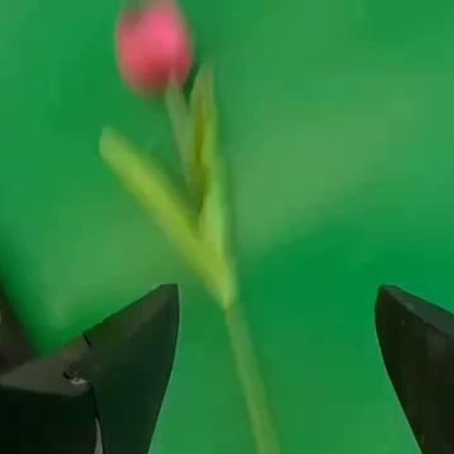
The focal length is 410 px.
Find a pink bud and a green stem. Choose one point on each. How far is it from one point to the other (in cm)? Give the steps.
Pink bud: at (154, 43), depth ≈ 20.4 cm
Green stem: at (241, 344), depth ≈ 22.4 cm
Offset in the image plane ≈ 16.3 cm
Depth offset = 22.4 - 20.4 = 2.0 cm
Straight-line distance = sqrt(offset in the image plane^2 + depth offset^2) = sqrt(16.3^2 + 2.0^2) = 16.4 cm
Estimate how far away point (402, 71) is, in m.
0.20
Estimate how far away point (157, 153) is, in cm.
23.3
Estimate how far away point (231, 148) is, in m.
0.22
